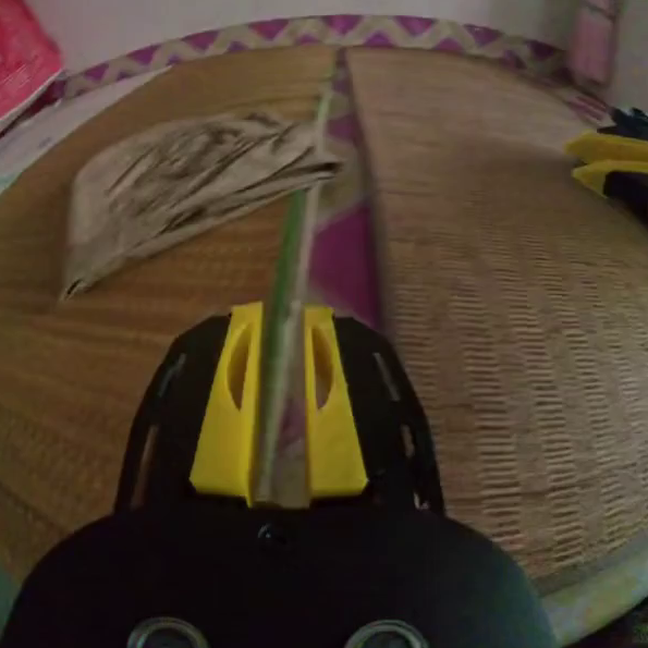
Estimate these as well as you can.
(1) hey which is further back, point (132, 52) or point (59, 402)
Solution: point (132, 52)
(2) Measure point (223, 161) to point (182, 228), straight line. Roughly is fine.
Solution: 19 centimeters
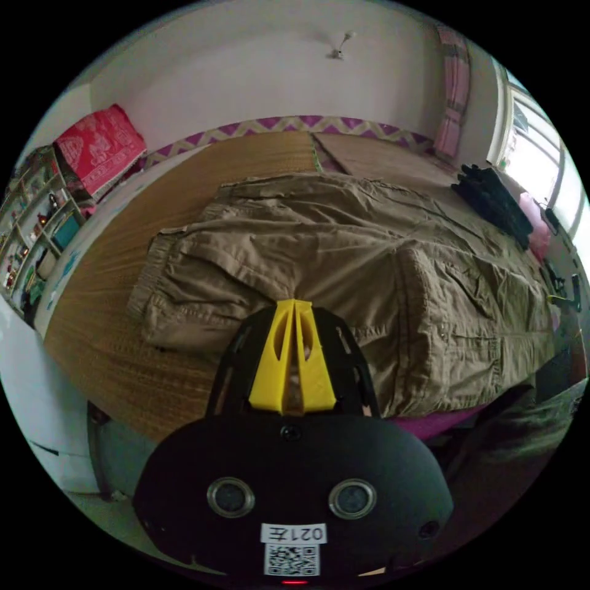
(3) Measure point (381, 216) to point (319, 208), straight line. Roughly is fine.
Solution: 16 centimeters
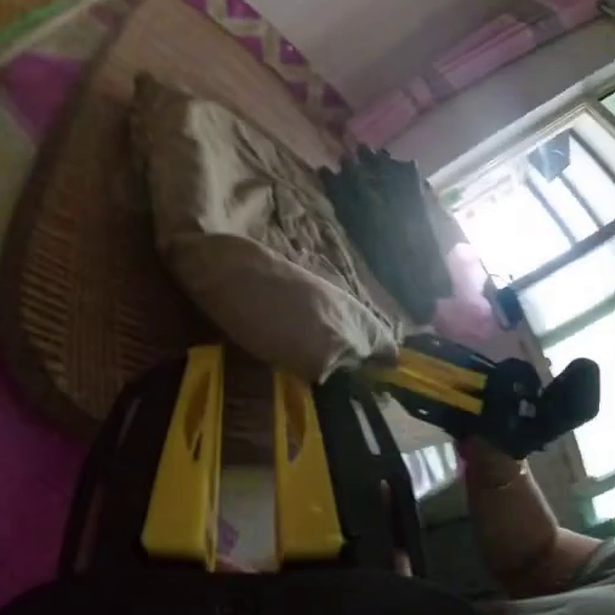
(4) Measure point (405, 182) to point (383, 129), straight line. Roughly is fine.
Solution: 176 centimeters
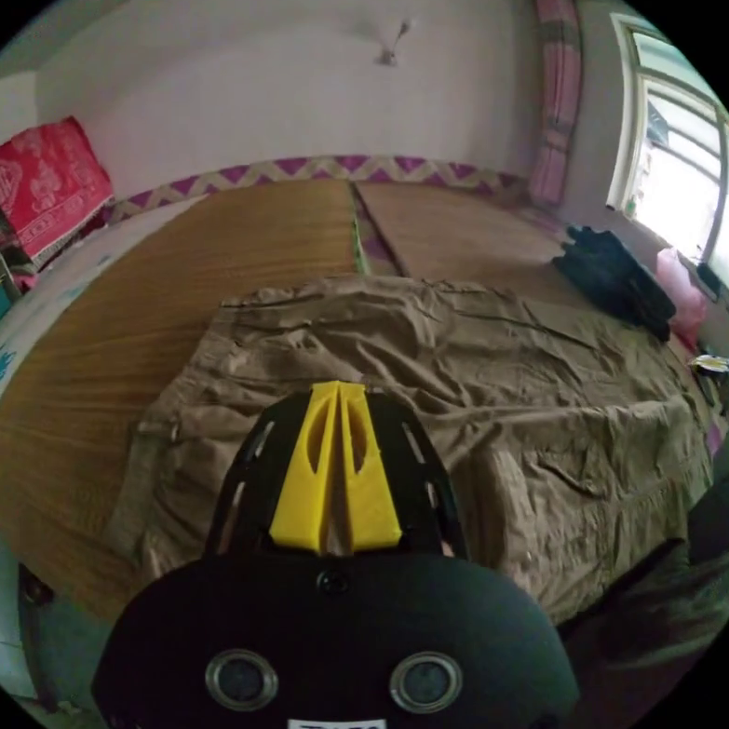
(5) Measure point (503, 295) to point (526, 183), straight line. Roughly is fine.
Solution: 242 centimeters
